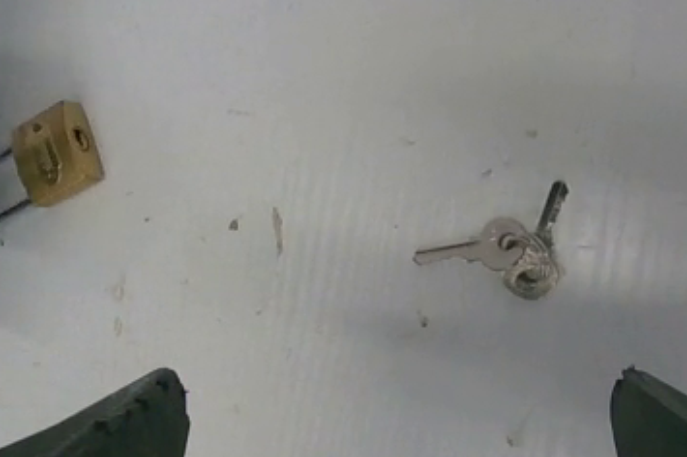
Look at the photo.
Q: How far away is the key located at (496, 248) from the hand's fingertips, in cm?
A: 7.8 centimeters from the fingertips.
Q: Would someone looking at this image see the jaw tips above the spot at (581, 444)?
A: Yes.
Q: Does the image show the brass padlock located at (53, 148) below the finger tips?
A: No.
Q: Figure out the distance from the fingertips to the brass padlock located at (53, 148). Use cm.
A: I'd put it at 17.6 centimeters.
